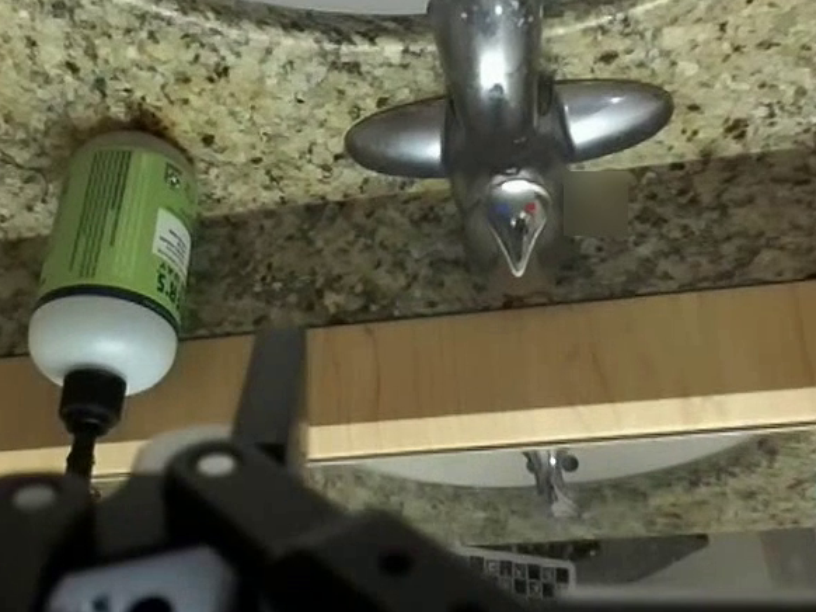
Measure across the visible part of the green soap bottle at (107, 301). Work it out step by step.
Physical span ≈ 6.2 cm
Endpoints: (39, 290), (180, 313)
Span in pixels = √((180 - 39)² + (313 - 290)²) = 143 px
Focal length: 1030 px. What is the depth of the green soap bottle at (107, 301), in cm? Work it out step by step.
Distance = focal length × physical span / span in pixels = 1030 × 6.2 / 143 = 44.7 cm
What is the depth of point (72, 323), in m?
0.449
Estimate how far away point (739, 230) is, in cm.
49.1
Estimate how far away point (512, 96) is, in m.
0.382
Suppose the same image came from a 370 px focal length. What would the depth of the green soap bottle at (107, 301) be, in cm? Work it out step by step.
Distance = focal length × physical span / span in pixels = 370 × 6.2 / 143 = 16.0 cm
